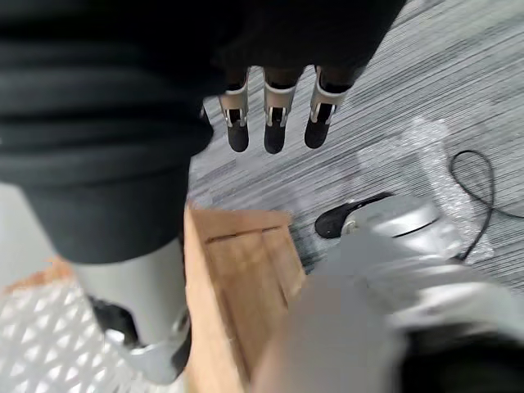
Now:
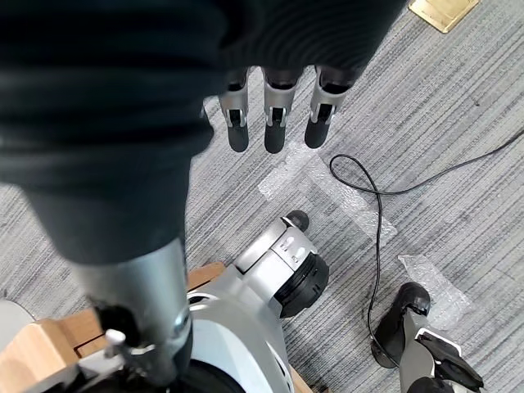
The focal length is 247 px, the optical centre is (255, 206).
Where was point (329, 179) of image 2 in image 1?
[442, 173]
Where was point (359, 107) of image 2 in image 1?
[516, 104]
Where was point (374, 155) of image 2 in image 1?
[508, 166]
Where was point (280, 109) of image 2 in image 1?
on the gripper
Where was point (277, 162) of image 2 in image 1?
[392, 134]
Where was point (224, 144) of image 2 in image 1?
hidden
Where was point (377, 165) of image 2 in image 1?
[507, 178]
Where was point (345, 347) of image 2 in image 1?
hidden
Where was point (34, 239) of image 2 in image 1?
hidden
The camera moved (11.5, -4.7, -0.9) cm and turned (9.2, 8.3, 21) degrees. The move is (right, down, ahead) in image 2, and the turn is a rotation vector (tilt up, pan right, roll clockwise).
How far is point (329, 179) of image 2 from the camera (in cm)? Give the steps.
Same point in image 1: (442, 173)
Lens distortion: small
Corrected for the turn = (442, 173) rotated by (-9.2, -8.3, -21) degrees = (374, 162)
Parallax in x = 374 − 329 = 45 px
Pixels from centre = 374 − 255 = 119 px
Depth = (focal length × move right − pixels from centre × move ahead) / parallax = (247 × 11.5 − 119 × (-0.9)) / 45 = (2840.5 − (-107.1)) / 45 = 2947.6 / 45 = 65.5 cm
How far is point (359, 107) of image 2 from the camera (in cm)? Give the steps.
Same point in image 1: (516, 104)
Lens distortion: too large to triangulate
Estimated depth ≈ 64.8 cm
